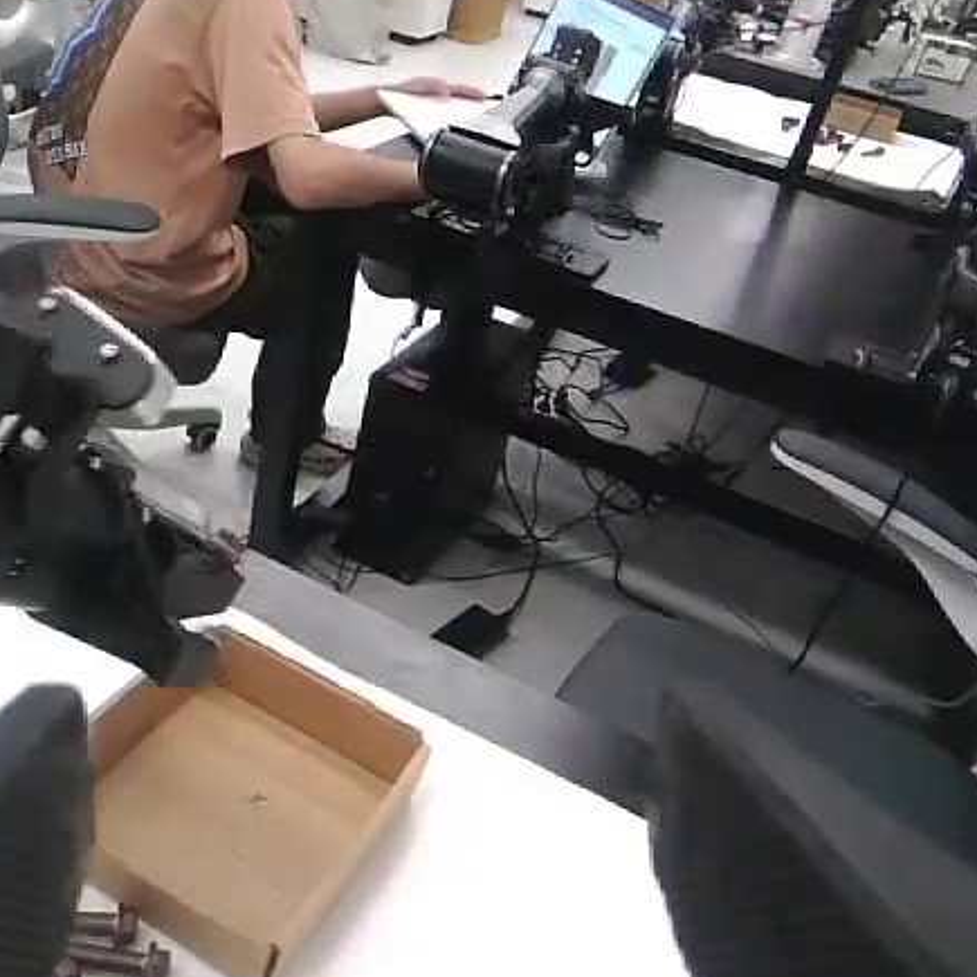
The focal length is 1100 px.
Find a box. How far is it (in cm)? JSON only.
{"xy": [196, 930], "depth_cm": 50.4}
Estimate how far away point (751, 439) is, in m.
2.454
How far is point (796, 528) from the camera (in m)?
2.165
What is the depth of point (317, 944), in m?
0.532
